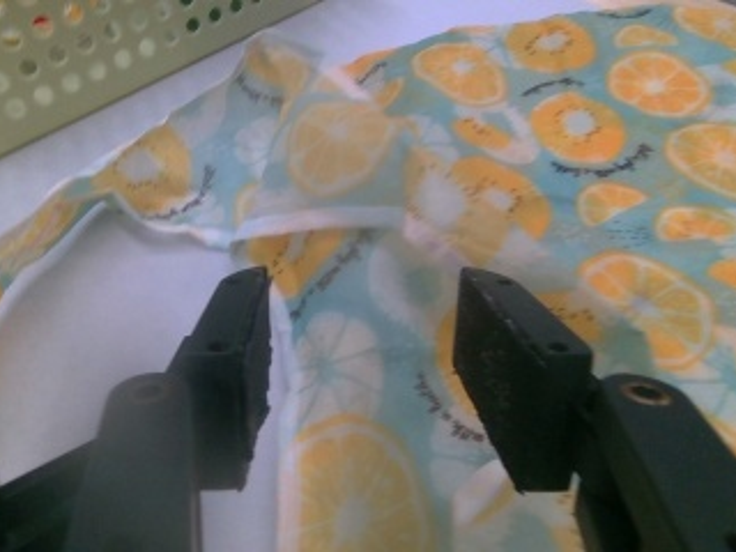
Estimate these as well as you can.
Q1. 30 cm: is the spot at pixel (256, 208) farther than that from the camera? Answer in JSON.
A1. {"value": false}

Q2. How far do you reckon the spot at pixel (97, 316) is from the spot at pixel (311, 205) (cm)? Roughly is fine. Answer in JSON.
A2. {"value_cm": 10}

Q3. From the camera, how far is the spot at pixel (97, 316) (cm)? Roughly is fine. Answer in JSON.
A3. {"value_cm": 19}

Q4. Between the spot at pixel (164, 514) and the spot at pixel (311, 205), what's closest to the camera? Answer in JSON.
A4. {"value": "spot at pixel (164, 514)"}

